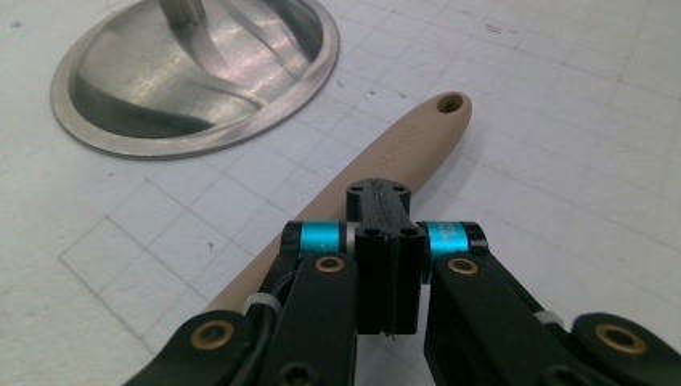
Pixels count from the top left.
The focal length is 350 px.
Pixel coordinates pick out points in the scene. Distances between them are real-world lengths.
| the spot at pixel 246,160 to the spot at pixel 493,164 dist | 3.9 inches |
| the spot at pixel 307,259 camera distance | 2.7 inches |
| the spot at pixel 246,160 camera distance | 5.6 inches |
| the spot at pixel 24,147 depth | 6.1 inches |
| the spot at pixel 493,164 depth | 5.4 inches |
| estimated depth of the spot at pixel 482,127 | 5.8 inches |
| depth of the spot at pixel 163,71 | 6.7 inches |
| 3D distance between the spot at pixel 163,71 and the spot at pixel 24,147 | 2.7 inches |
